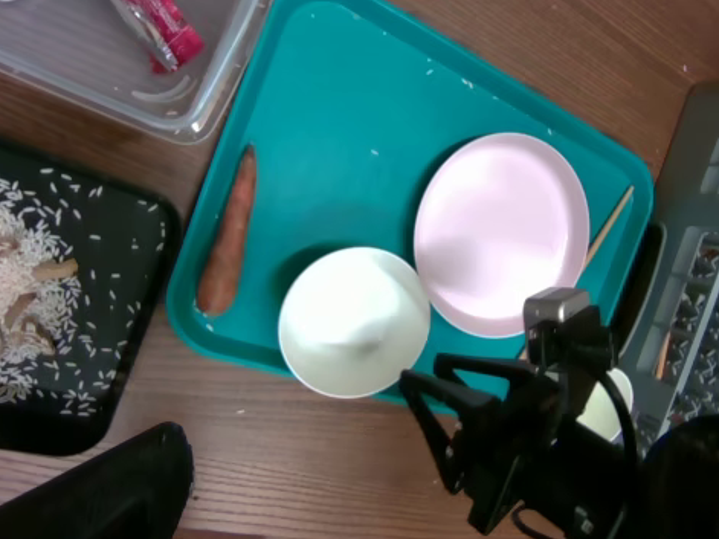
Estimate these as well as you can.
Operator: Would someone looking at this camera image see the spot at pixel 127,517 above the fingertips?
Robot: No
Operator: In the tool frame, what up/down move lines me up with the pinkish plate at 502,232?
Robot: Down: 9.8 centimetres
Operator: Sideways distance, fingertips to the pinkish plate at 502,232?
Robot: Right: 6.9 centimetres
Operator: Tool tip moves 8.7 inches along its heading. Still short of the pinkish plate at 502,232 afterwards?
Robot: Yes
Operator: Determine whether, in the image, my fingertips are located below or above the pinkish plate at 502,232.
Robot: Below
